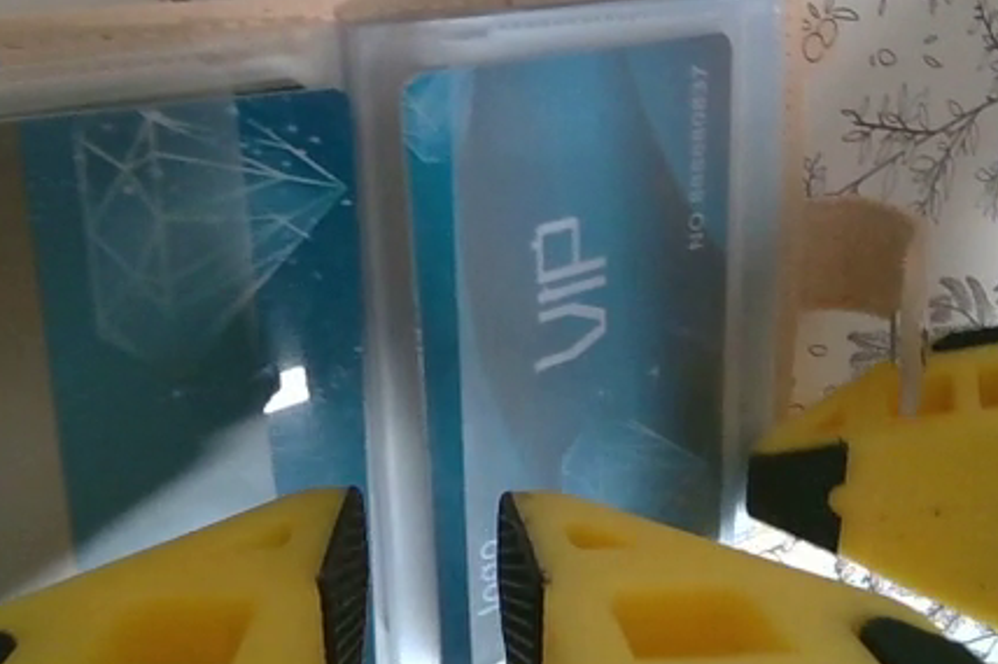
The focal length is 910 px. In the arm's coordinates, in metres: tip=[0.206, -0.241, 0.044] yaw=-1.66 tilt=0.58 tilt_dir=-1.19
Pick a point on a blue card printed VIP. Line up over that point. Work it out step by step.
Blue card printed VIP: at (565, 173)
Spot straight below the gripper: (346, 444)
Error right in the image ≈ 0.031 m
Error up in the image ≈ 0.032 m
Image right, in the arm's axes = (cos(yaw), sin(yaw)) = (cos(-1.66), sin(-1.66)) = (-0.089, -0.996)
Image up, in the arm's axes = (-sin(yaw), cos(yaw)) = (0.996, -0.089)
Move = error right × image right + error up × image up = 0.031 × (-0.089, -0.996) + 0.032 × (0.996, -0.089) = (0.029, -0.034) m
Goal = tip + move = (0.206, -0.241) + (0.029, -0.034) = (0.235, -0.275) m
Distance to move = √(0.029² + (-0.034)²) = 0.045 m
Lined up before moving (within 0.02 m)? 0.045 ≥ 0.02, so no
